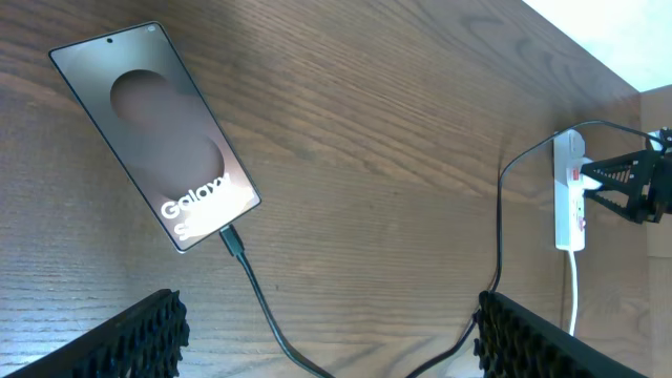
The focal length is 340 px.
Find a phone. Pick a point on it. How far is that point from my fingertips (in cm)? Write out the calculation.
Where the fingertips would meet: at (335, 310), depth ≈ 9.5 cm
Phone: at (122, 69), depth ≈ 24.3 cm
Forward = object depth − fingertip depth = 24.3 − 9.5 = 14.8 cm
Right of the fingertips ≈ -15.5 cm
Down from the fingertips ≈ -12.0 cm
Distance = √(forward² + right² + down²) = √(14.8² + (-15.5)² + (-12.0)²) = 24.6 cm
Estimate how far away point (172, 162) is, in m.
0.259
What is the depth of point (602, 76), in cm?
76.9
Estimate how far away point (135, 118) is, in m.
0.247
